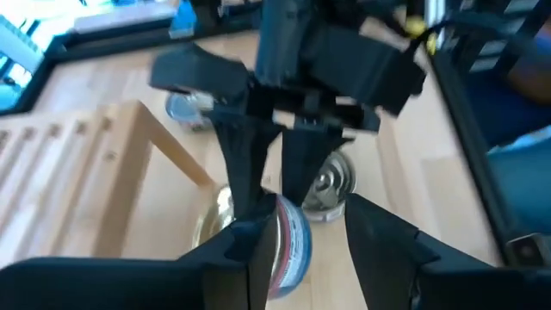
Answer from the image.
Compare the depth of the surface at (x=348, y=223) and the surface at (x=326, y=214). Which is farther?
Of the surface at (x=348, y=223) and the surface at (x=326, y=214), the more remote from the camera is the surface at (x=326, y=214).
